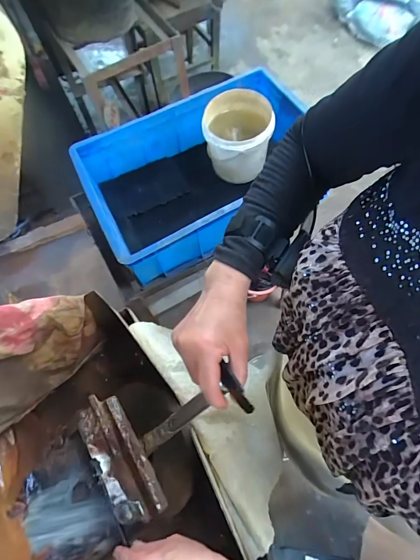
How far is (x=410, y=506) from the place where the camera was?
21.2 cm

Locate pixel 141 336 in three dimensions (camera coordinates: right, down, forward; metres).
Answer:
(-0.119, 0.099, 0.565)

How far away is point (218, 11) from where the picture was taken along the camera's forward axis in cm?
175.0

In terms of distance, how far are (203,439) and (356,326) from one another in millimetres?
359

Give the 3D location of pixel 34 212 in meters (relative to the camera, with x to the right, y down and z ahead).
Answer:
(-0.827, -0.316, 1.527)

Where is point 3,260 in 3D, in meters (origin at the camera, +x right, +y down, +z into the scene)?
(-0.955, -0.090, 1.495)

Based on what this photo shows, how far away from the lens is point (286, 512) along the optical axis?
3.550ft

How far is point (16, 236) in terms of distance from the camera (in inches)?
58.78

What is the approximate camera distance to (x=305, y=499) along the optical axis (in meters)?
1.106

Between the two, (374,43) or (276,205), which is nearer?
(276,205)

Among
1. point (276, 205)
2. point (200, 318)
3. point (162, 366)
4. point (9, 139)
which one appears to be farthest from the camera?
point (9, 139)

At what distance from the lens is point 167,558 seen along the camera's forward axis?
315mm

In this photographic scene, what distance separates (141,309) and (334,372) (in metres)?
0.545

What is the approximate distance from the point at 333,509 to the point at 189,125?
126.5 centimetres

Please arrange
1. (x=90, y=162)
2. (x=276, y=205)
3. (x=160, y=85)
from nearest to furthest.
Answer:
(x=276, y=205) → (x=90, y=162) → (x=160, y=85)

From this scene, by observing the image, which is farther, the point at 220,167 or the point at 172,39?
the point at 172,39

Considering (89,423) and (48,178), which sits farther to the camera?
(48,178)

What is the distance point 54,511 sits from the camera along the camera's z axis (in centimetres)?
42.7

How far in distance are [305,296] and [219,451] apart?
344 millimetres

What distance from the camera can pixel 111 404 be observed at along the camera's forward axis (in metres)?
0.433

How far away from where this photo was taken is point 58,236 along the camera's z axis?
1.527 meters

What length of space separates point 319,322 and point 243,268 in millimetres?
118

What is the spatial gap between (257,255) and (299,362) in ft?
0.409
